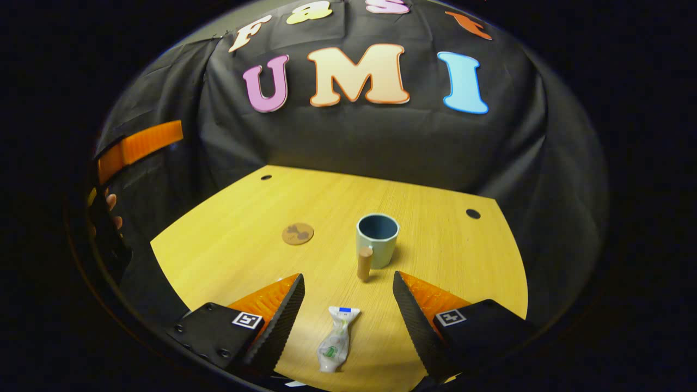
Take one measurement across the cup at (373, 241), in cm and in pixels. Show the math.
Actual span ≈ 6.8 cm
Opposite edges: (356, 241), (396, 241)
Apparent span = 396 - 356 = 40 px
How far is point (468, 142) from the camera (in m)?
0.474
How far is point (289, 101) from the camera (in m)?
0.563
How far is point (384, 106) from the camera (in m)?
0.509
